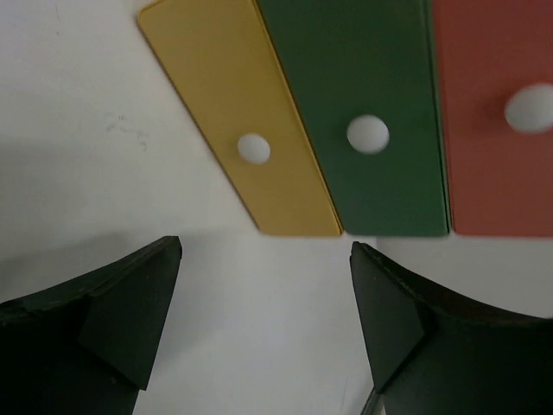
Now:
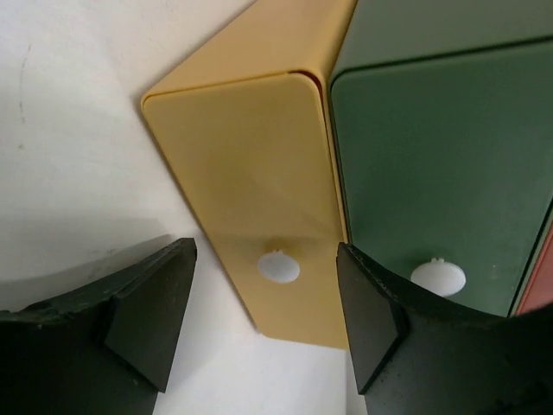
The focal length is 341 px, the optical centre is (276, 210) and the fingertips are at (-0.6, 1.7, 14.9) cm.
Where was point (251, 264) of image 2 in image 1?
[234, 149]
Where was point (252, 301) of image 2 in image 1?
[246, 193]
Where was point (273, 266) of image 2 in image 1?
[250, 147]
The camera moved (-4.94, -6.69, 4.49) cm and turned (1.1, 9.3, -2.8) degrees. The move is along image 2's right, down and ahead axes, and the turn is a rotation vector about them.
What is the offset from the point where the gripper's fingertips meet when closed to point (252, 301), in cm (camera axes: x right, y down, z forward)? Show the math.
In image 1: (246, 193)
Lens distortion: small
Corrected for the turn = (246, 193) rotated by (-1.1, -9.3, 2.8) degrees = (190, 196)
Parallax in y = 196 - 301 = -105 px
Pixels from centre = 196 - 210 = -14 px
Depth = (focal length · move down - pixels from centre · move ahead) / parallax = (341 · (-6.69) - (-14) · 4.49) / (-105) = (-2281.29 - (-62.86)) / (-105) = -2218.43 / (-105) = 21.1 cm
Right of the camera = (x - centre x) · depth / focal length = (252 - 276) · 21.1 / 341 = -1.5 cm
Down from the camera = (y - centre y) · depth / focal length = (301 - 210) · 21.1 / 341 = 5.6 cm
Offset = (right, down, depth) - fingertips = (-1.5, 5.6, 21.1) - (-0.6, 1.7, 14.9) = (-0.9, 3.9, 6.2) cm
Between the fingers? no
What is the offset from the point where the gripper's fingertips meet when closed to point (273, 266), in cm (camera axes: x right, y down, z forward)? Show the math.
In image 1: (250, 147)
Lens distortion: small
Corrected for the turn = (250, 147) rotated by (-1.1, -9.3, 2.8) degrees = (196, 150)
Parallax in y = 150 - 266 = -116 px
Pixels from centre = 150 - 210 = -60 px
Depth = (focal length · move down - pixels from centre · move ahead) / parallax = (341 · (-6.69) - (-60) · 4.49) / (-116) = (-2281.29 - (-269.4)) / (-116) = -2011.89 / (-116) = 17.3 cm
Right of the camera = (x - centre x) · depth / focal length = (273 - 276) · 17.3 / 341 = -0.2 cm
Down from the camera = (y - centre y) · depth / focal length = (266 - 210) · 17.3 / 341 = 2.8 cm
Offset = (right, down, depth) - fingertips = (-0.2, 2.8, 17.3) - (-0.6, 1.7, 14.9) = (0.4, 1.1, 2.4) cm
Between the fingers? no
